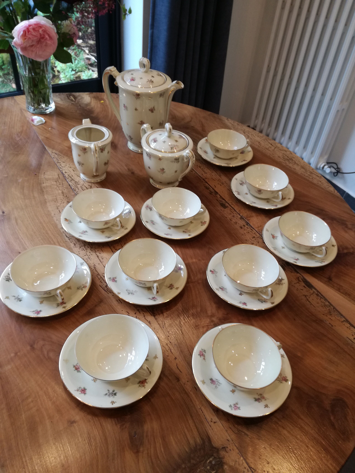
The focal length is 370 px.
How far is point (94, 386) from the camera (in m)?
0.530
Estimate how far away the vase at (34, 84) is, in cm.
102.8
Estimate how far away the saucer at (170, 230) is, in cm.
78.3
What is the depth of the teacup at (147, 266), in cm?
64.1
